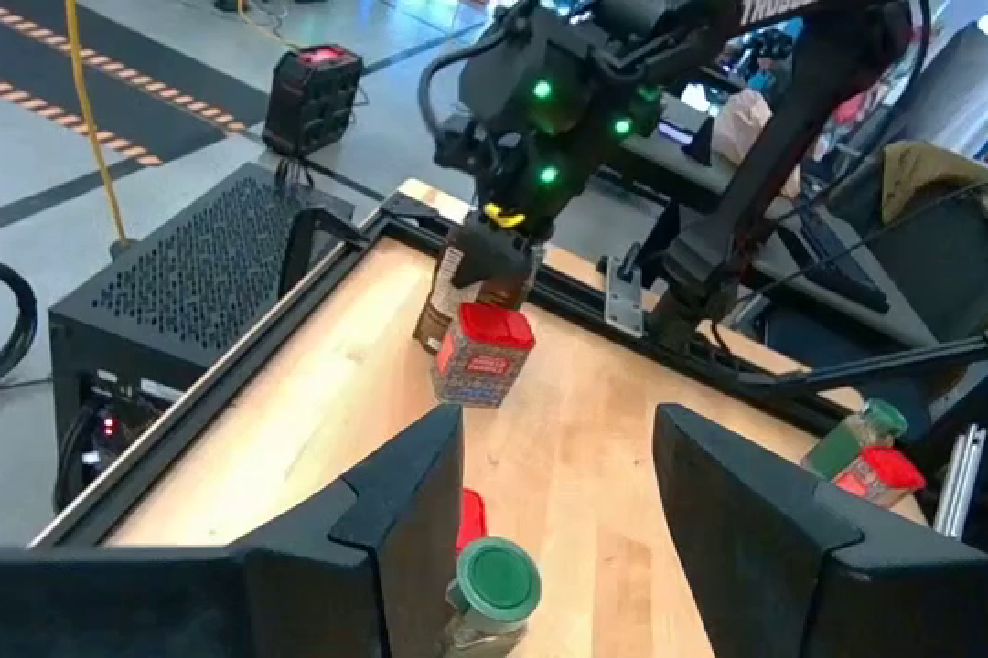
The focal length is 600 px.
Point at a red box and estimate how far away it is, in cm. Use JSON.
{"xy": [483, 357], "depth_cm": 50.5}
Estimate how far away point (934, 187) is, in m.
1.700
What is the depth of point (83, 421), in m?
0.863
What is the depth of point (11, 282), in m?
1.187
